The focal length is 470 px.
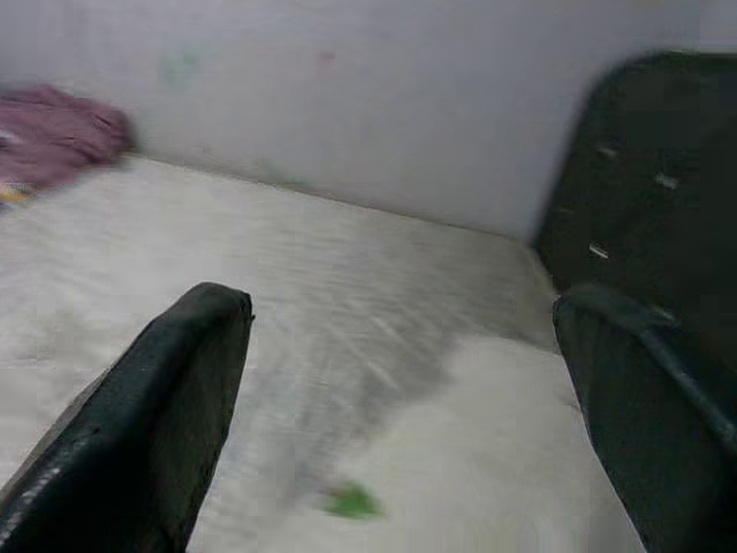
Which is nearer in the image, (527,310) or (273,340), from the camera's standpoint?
(273,340)

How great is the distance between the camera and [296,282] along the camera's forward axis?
92.1 cm

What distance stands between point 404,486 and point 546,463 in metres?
0.130

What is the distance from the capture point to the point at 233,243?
3.305 ft

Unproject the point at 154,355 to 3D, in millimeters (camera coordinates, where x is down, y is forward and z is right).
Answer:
(12, 67, -31)

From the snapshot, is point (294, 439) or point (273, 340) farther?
point (273, 340)

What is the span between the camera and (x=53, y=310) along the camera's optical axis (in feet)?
2.356

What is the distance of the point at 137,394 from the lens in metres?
0.061

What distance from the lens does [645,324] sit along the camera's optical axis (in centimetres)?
7.7

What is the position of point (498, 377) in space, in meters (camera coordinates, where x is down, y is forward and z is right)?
(0.123, 0.550, 0.149)

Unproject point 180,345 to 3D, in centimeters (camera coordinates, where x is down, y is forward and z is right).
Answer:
(1.1, 7.0, -2.8)

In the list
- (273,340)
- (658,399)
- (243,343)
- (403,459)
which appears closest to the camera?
(658,399)

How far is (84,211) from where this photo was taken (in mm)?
1013

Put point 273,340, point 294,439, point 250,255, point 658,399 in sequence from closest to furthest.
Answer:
point 658,399 < point 294,439 < point 273,340 < point 250,255

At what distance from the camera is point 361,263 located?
41.22 inches

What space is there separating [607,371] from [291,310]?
0.776 m

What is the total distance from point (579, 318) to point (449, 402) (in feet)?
1.406

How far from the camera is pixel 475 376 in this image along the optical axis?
22.05 inches

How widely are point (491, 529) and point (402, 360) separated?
426 mm

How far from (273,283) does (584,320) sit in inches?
33.03

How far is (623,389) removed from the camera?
0.258 ft

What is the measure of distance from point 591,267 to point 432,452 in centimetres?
65.6

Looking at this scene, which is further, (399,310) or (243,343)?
(399,310)
